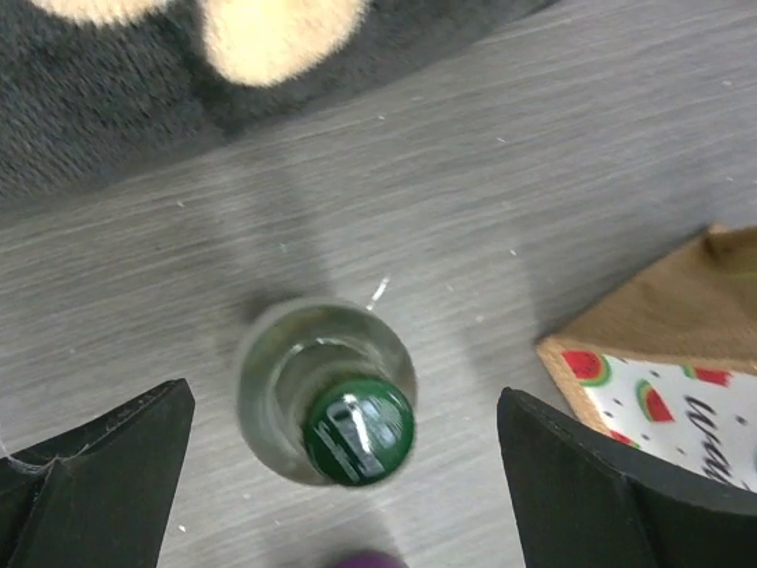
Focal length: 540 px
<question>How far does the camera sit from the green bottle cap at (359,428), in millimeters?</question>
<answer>approx. 122 millimeters</answer>
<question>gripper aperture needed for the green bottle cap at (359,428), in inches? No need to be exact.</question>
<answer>approx. 1 inch</answer>
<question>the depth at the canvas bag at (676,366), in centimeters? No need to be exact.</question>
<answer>approx. 23 centimeters</answer>
